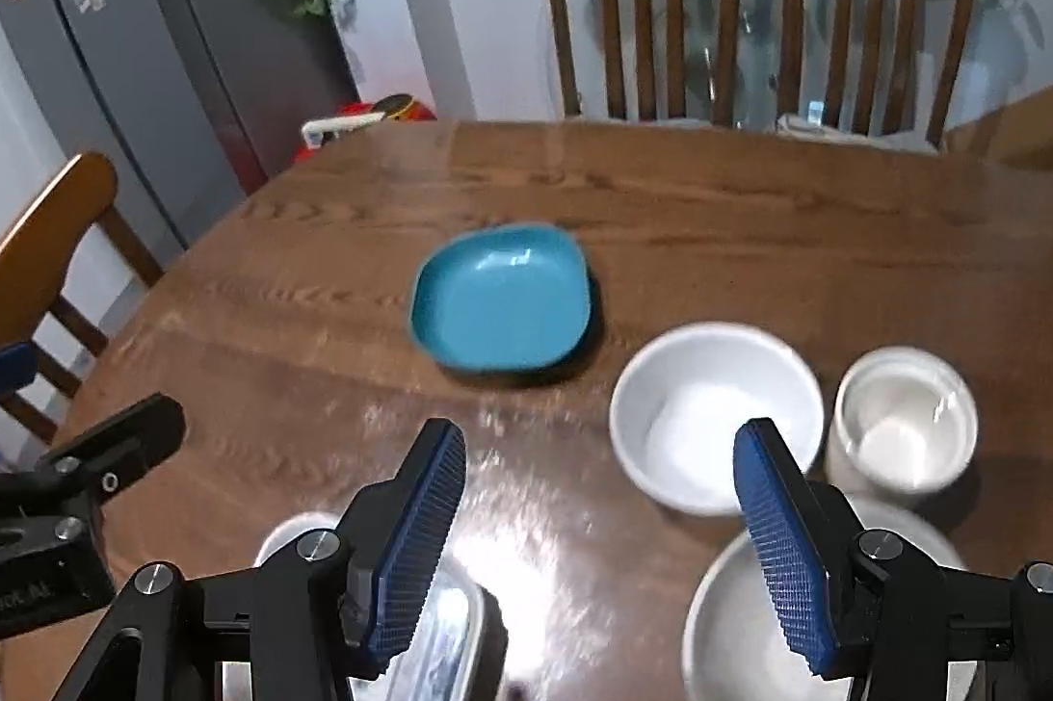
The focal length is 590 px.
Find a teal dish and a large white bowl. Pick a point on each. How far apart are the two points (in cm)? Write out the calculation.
Teal dish: pixel (502, 298), depth ≈ 43.6 cm
Large white bowl: pixel (753, 693), depth ≈ 23.4 cm
Gap in the image plane ≈ 24.1 cm
Depth gap = 43.6 - 23.4 = 20.2 cm
Straight-line distance = √(gap in the image plane² + depth gap²) = √(24.1² + 20.2²) = 31.4 cm
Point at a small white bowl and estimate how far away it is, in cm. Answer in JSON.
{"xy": [904, 415], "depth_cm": 30.5}
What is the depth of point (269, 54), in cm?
112.6
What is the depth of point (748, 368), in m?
0.344
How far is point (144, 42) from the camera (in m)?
0.862
